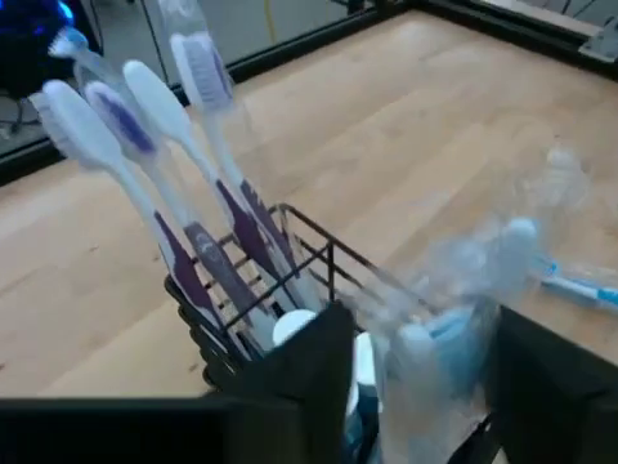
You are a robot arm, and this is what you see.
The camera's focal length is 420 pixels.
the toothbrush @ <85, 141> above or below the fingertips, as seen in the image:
above
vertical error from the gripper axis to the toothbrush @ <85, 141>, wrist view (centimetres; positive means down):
-4
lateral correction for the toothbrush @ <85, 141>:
left
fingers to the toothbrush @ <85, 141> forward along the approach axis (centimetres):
5
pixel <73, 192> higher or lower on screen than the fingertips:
higher
